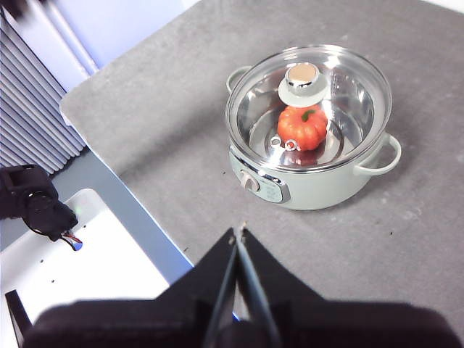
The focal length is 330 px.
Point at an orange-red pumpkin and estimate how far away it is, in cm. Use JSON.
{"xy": [302, 127], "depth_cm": 50.9}
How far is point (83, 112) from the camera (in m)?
0.773
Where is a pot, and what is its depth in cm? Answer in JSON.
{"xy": [311, 182], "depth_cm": 44.8}
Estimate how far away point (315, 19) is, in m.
0.799
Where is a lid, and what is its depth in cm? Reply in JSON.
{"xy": [307, 101], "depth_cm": 45.2}
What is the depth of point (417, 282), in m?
0.461
